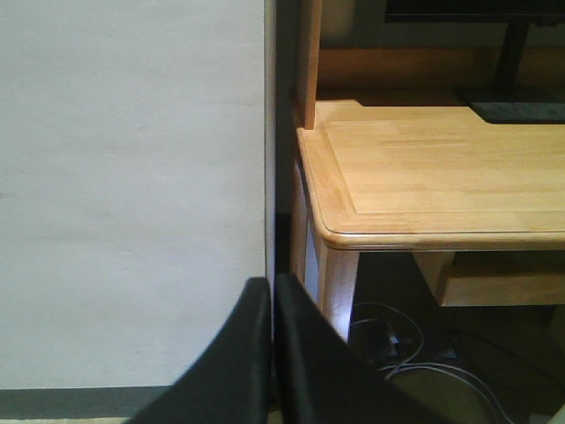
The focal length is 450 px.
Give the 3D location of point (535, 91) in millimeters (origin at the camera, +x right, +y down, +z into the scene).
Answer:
(486, -234, 890)

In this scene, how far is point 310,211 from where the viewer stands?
57.1 cm

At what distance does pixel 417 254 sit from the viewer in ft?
1.836

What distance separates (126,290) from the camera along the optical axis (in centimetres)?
87.9

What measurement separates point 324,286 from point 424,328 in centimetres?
91.8

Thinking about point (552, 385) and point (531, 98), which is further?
point (552, 385)

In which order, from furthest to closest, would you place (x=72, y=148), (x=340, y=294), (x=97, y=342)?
(x=97, y=342)
(x=72, y=148)
(x=340, y=294)

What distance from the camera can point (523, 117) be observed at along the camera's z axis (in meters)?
0.773

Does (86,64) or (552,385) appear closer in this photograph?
(86,64)

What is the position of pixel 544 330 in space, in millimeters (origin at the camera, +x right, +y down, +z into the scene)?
(763, 344, 1379)

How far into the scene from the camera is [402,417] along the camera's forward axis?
0.062 meters

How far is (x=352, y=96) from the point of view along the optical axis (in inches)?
34.58

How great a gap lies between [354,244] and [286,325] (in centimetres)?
40.3

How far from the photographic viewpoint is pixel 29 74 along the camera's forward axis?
654 mm

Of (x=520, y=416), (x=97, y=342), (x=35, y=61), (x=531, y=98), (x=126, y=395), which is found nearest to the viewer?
(x=35, y=61)

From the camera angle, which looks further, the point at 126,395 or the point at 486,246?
the point at 126,395

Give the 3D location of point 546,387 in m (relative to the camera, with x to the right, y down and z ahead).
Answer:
(0.673, 0.449, 1.211)

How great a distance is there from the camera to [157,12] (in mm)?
620

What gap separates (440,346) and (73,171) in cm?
106.1

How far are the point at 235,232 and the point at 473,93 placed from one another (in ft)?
1.707

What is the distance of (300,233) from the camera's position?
2.575 ft

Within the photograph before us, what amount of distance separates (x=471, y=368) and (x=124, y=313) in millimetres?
911

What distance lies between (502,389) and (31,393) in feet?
3.701
